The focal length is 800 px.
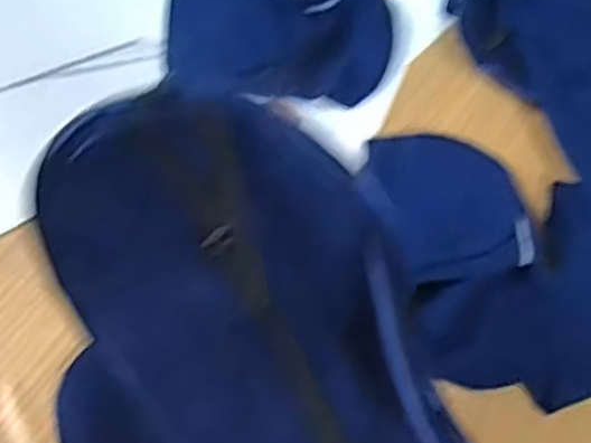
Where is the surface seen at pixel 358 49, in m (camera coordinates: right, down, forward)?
(0.032, -0.087, 0.397)

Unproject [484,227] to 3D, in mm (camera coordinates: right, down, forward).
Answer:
(86, 2, 359)

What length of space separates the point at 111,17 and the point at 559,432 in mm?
310

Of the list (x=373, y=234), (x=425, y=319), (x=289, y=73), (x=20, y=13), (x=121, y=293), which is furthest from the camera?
(x=20, y=13)

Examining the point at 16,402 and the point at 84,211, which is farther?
the point at 16,402

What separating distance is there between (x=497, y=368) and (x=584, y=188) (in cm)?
9.6

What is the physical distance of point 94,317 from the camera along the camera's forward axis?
21.1 cm

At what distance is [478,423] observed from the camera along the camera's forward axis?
34.6cm

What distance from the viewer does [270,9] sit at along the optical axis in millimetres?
386

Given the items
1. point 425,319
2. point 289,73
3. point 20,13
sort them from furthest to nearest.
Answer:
point 20,13
point 289,73
point 425,319

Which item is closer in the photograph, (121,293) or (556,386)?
(121,293)

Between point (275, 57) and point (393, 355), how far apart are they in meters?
0.235

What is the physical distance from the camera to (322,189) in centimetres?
16.5

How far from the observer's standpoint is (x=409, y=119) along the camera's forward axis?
404mm

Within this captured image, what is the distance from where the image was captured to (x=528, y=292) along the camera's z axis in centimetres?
35.8

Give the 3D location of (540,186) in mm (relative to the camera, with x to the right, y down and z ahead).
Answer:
(121, -18, 390)

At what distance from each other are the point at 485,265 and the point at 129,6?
0.242 metres

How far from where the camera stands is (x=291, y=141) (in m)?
0.160

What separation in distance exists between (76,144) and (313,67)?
0.231 meters

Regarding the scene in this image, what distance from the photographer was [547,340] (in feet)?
1.155

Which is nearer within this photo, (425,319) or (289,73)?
(425,319)

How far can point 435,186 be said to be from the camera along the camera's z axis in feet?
1.210

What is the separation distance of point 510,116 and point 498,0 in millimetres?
61
